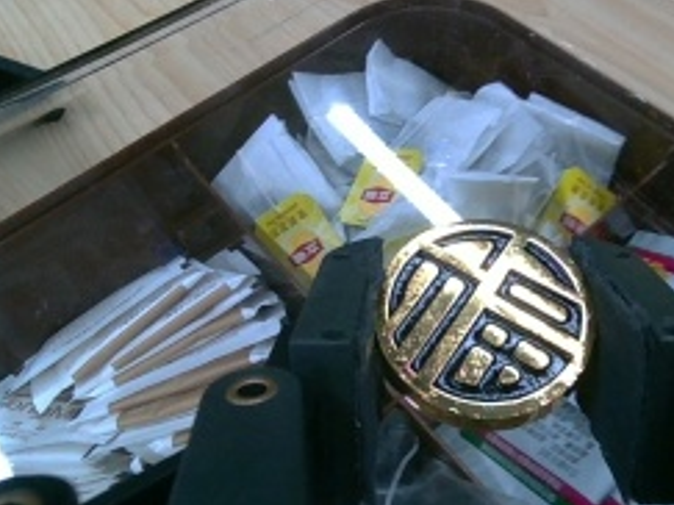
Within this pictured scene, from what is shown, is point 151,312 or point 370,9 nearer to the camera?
point 151,312

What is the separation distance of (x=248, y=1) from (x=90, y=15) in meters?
0.094

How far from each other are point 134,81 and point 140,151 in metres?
0.133

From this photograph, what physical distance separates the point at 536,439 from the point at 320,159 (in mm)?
125

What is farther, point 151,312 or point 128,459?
point 151,312

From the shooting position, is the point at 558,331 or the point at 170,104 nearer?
the point at 558,331

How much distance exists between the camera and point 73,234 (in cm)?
22.1

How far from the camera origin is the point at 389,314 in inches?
3.59

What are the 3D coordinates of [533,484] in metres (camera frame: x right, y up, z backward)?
(0.053, -0.063, -0.158)

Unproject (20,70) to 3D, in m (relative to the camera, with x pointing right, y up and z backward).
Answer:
(-0.153, 0.090, -0.318)

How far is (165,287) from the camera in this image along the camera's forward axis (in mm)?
215

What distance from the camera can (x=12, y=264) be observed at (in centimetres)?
21.4

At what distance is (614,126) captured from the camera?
0.204 m

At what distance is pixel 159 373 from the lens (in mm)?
195

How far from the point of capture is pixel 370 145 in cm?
22.7

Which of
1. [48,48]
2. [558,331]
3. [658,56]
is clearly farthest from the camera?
[48,48]

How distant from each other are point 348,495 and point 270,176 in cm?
16.3

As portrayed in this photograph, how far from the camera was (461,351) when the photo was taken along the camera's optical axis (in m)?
0.085

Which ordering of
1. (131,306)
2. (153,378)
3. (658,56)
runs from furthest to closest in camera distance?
1. (658,56)
2. (131,306)
3. (153,378)

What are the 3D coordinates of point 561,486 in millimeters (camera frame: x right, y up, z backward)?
(58, -61, -151)

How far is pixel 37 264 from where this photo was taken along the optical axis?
21.8 cm

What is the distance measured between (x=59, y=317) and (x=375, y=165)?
0.409ft

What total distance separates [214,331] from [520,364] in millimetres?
134
